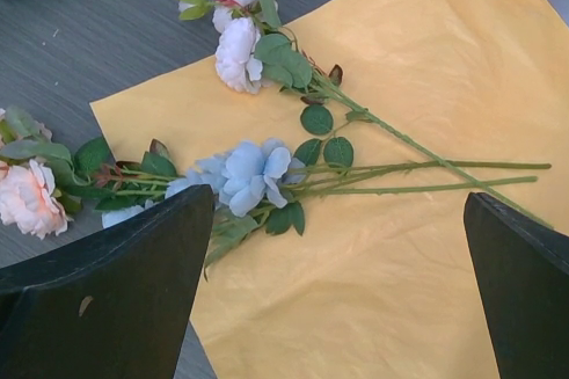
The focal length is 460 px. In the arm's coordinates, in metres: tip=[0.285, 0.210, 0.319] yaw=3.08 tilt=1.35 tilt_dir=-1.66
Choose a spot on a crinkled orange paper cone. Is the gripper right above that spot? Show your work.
Crinkled orange paper cone: pixel (349, 323)
Going straight down, the gripper lands at: (303, 312)
Offset right in the picture ≈ 0.042 m
Offset up in the picture ≈ -0.009 m
Picture right, in the arm's axes = (cos(yaw), sin(yaw)) = (cos(3.08), sin(3.08)) = (-0.998, 0.062)
Picture up, in the arm's axes = (-sin(yaw), cos(yaw)) = (-0.062, -0.998)
Move = offset right × picture right + offset up × picture up = 0.042 × (-0.998, 0.062) + (-0.009) × (-0.062, -0.998) = (-0.041, 0.012) m
New position = tip + move = (0.285, 0.210) + (-0.041, 0.012) = (0.244, 0.222) m
Length of the move = √((-0.041)² + 0.012²) = 0.043 m
Lined up (within 0.02 m)? 0.043 ≥ 0.02, so no
